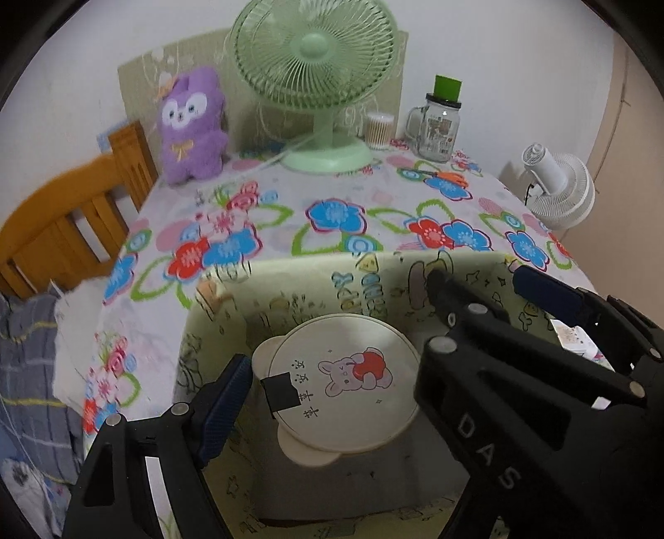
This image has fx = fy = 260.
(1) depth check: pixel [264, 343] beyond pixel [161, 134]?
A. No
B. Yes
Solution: A. No
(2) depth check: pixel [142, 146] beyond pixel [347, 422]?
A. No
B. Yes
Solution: B. Yes
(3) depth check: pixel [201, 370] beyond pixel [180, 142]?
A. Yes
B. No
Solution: B. No
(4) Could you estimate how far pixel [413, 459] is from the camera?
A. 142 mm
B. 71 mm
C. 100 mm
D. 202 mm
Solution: A. 142 mm
